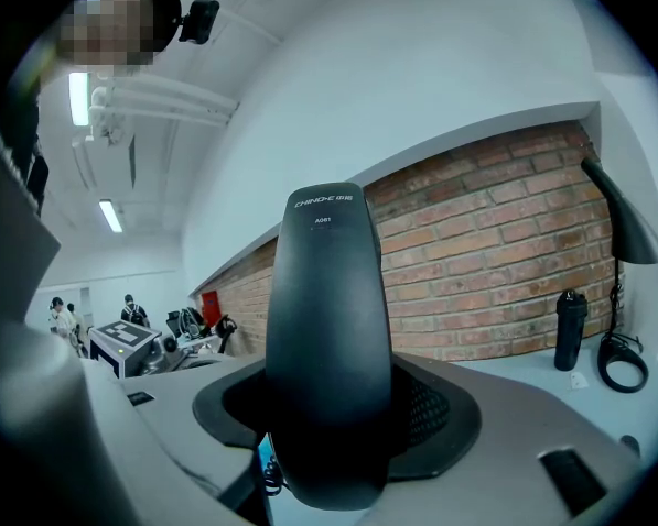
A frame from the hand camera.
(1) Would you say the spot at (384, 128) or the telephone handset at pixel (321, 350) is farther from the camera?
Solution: spot at (384, 128)
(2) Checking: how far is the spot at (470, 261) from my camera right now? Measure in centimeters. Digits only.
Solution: 40.0
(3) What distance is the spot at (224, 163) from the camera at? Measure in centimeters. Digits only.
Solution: 116.0
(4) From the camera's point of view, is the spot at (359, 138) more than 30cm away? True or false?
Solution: true
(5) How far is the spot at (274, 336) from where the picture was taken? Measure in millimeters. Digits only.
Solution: 71
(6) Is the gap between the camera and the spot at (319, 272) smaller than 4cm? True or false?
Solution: false
